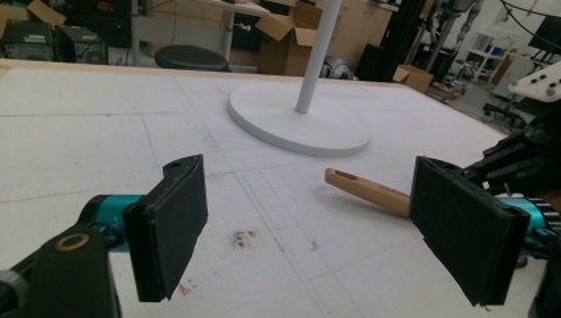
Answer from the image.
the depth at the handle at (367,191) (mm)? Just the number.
267

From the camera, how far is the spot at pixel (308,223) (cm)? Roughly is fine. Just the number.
24

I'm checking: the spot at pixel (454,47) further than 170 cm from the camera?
yes

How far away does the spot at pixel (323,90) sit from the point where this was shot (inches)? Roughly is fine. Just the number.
22

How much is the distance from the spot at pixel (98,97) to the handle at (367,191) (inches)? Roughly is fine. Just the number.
13

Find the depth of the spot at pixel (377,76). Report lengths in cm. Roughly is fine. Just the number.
155

